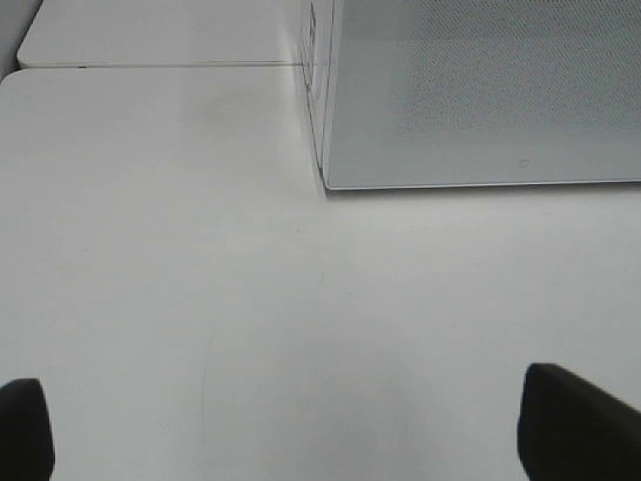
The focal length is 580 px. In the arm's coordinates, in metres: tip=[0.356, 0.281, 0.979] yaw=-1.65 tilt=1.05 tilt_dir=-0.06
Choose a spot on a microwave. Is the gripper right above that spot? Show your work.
Microwave: at (494, 95)
Spot straight below the gripper: below the image
Error right in the image: about 0.173 m
Error up in the image: about 0.347 m
Image right, in the arm's axes = (cos(yaw), sin(yaw)) = (cos(-1.65), sin(-1.65)) = (-0.079, -0.997)
Image up, in the arm's axes = (-sin(yaw), cos(yaw)) = (0.997, -0.079)
Move = error right * image right + error up * image up = 0.173 * (-0.079, -0.997) + 0.347 * (0.997, -0.079) = (0.332, -0.200) m
Goal = tip + move = (0.356, 0.281) + (0.332, -0.200) = (0.688, 0.081) m
Length of the move = sqrt(0.332^2 + (-0.200)^2) = 0.388 m
Lined up (within 0.02 m)? 0.388 >= 0.02, so no
